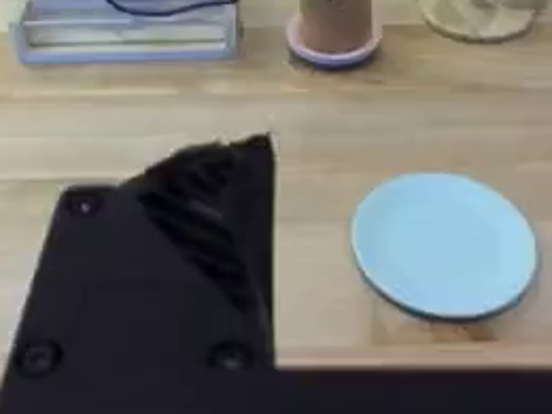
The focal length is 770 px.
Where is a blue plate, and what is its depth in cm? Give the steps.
Location: (442, 238)
Edges: (353, 247), (536, 247)
Size in pixels = 536 - 353 = 183 px
Actual size ≈ 11.4 cm
Distance = focal length * actual size / size in pixels = 770 * 11.4 / 183 = 48.0 cm
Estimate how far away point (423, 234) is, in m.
0.498
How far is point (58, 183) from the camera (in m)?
0.545
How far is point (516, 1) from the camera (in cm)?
69.9
